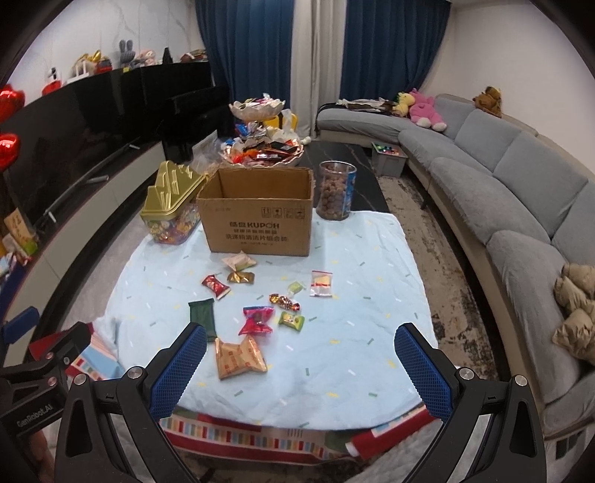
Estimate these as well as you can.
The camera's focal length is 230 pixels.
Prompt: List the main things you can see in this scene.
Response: A cardboard box, wrapped snacks, a clear container with a gold lid, a cylindrical tub, a light blue tablecloth, a grey sofa, plush toys and blue curtains are in view.

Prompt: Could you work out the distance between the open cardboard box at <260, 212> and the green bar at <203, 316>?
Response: 227 millimeters

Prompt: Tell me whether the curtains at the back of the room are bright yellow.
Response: No, the curtains are dark blue and whitish.

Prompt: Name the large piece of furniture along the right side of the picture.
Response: A grey sofa

